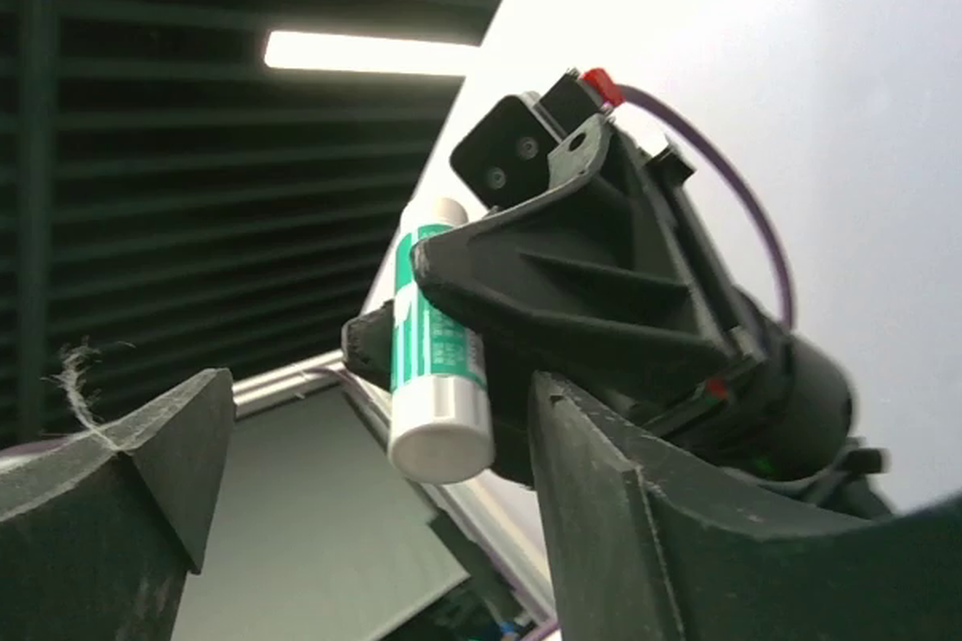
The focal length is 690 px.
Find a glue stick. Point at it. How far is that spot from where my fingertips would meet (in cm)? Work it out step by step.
Where the fingertips would meet: pixel (376, 385), depth ~ 14.9 cm
Glue stick: pixel (442, 448), depth ~ 13.0 cm
Forward = object depth - fingertip depth = 13.0 - 14.9 = -1.9 cm
Right of the fingertips ~ 1.3 cm
Down from the fingertips ~ 1.0 cm
Total distance = sqrt(forward**2 + right**2 + down**2) = sqrt((-1.9)**2 + 1.3**2 + 1.0**2) = 2.5 cm
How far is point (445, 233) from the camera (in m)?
0.15
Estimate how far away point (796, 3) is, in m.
0.54
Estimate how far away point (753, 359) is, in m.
0.18
